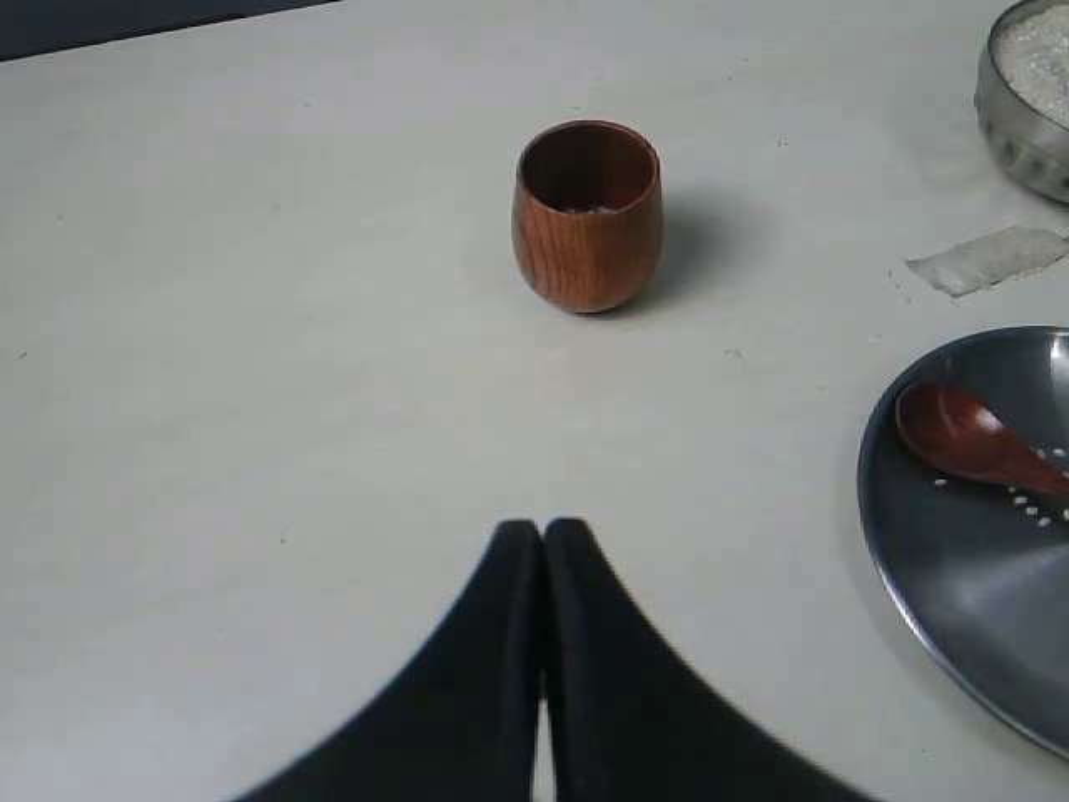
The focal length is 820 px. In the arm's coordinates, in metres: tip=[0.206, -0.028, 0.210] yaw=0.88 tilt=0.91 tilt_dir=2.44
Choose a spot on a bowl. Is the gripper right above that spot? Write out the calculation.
Bowl: at (1026, 141)
Going straight down, the gripper lands at: (531, 765)
Error right in the picture ≈ 0.260 m
Error up in the picture ≈ 0.294 m
Picture right, in the arm's axes = (cos(yaw), sin(yaw)) = (cos(0.88), sin(0.88)) = (0.637, 0.771)
Picture up, in the arm's axes = (-sin(yaw), cos(yaw)) = (-0.771, 0.637)
Move = error right · picture right + error up · picture up = 0.260 · (0.637, 0.771) + 0.294 · (-0.771, 0.637) = (-0.061, 0.388) m
Goal = tip + move = (0.206, -0.028) + (-0.061, 0.388) = (0.145, 0.360) m
Length of the move = √((-0.061)² + 0.388²) = 0.393 m
Lined up (within 0.02 m)? 0.393 ≥ 0.02, so no
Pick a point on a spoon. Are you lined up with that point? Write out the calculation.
Spoon: at (947, 426)
Going straight down, the gripper lands at: (531, 765)
Error right in the picture ≈ 0.182 m
Error up in the picture ≈ 0.133 m
Picture right, in the arm's axes = (cos(yaw), sin(yaw)) = (cos(0.88), sin(0.88)) = (0.637, 0.771)
Picture up, in the arm's axes = (-sin(yaw), cos(yaw)) = (-0.771, 0.637)
Move = error right · picture right + error up · picture up = 0.182 · (0.637, 0.771) + 0.133 · (-0.771, 0.637) = (0.013, 0.225) m
Goal = tip + move = (0.206, -0.028) + (0.013, 0.225) = (0.219, 0.197) m
Length of the move = √(0.013² + 0.225²) = 0.225 m
Lined up (within 0.02 m)? 0.225 ≥ 0.02, so no
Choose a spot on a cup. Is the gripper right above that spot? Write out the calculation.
Cup: at (588, 218)
Going straight down, the gripper lands at: (531, 765)
Error right in the picture ≈ 0.025 m
Error up in the picture ≈ 0.207 m
Picture right, in the arm's axes = (cos(yaw), sin(yaw)) = (cos(0.88), sin(0.88)) = (0.637, 0.771)
Picture up, in the arm's axes = (-sin(yaw), cos(yaw)) = (-0.771, 0.637)
Move = error right · picture right + error up · picture up = 0.025 · (0.637, 0.771) + 0.207 · (-0.771, 0.637) = (-0.144, 0.151) m
Goal = tip + move = (0.206, -0.028) + (-0.144, 0.151) = (0.062, 0.123) m
Length of the move = √((-0.144)² + 0.151²) = 0.209 m
Lined up (within 0.02 m)? 0.209 ≥ 0.02, so no
